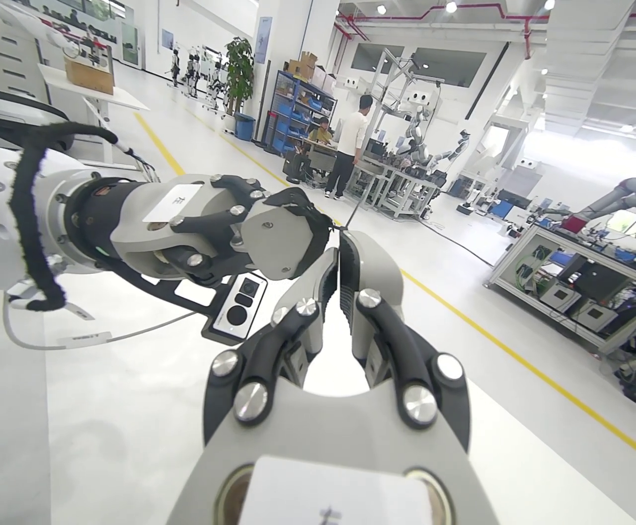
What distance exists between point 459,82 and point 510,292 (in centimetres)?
540.0

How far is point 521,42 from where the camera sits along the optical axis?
439.0 centimetres

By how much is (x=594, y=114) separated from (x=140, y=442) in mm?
7246

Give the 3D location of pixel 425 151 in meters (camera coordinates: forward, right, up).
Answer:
(3.786, 1.518, 1.618)

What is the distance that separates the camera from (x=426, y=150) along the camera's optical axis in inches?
150.49

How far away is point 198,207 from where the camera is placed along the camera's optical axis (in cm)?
13.4

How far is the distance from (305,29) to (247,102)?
5.896 ft

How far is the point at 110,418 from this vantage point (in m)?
0.264

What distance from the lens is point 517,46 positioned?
4713mm

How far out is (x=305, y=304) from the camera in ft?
0.282

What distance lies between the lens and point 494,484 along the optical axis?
353 mm

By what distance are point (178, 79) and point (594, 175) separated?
31.180 ft

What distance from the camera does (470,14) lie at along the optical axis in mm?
4560

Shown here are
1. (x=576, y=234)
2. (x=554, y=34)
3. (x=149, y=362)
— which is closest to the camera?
(x=149, y=362)

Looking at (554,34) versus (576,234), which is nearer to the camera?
(576,234)

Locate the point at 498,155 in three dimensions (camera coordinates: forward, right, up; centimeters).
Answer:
(570.7, 415.3, 232.9)

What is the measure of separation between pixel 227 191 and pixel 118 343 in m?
0.363

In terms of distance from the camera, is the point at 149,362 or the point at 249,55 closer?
the point at 149,362

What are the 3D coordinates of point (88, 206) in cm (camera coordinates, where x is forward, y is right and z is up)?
(13.9, -15.6, 2.5)

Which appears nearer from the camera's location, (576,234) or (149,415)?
(149,415)

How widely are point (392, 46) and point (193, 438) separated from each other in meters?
8.264

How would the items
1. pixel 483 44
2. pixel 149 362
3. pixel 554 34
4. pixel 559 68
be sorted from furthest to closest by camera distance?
pixel 483 44
pixel 559 68
pixel 554 34
pixel 149 362

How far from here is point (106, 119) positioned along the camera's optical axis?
6.566ft
